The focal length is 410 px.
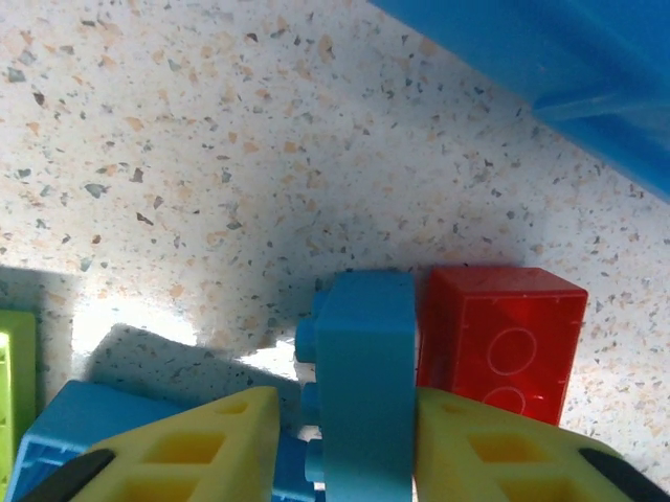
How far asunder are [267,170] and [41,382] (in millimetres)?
79

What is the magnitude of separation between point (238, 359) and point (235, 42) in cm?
7.8

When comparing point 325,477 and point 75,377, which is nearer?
point 325,477

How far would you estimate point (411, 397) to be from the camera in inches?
3.05

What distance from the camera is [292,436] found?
4.68 inches

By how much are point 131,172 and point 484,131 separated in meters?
0.086

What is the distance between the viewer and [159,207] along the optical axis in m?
0.096

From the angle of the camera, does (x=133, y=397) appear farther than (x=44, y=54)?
Yes

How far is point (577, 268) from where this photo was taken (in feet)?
0.390

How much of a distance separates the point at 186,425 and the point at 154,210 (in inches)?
1.98

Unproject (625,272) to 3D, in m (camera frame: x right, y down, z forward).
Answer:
(0.087, 0.005, 0.122)

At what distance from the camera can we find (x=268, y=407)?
0.084 m

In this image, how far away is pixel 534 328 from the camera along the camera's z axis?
96 millimetres

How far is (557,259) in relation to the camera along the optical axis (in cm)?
11.7

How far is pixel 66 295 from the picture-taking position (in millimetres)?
98

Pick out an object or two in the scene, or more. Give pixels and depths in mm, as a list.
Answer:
- red brick (503,329): 95 mm
- tray wall (586,63): 56 mm
- light blue brick (361,377): 77 mm

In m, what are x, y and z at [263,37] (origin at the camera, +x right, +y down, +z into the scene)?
(-0.016, -0.048, 0.090)
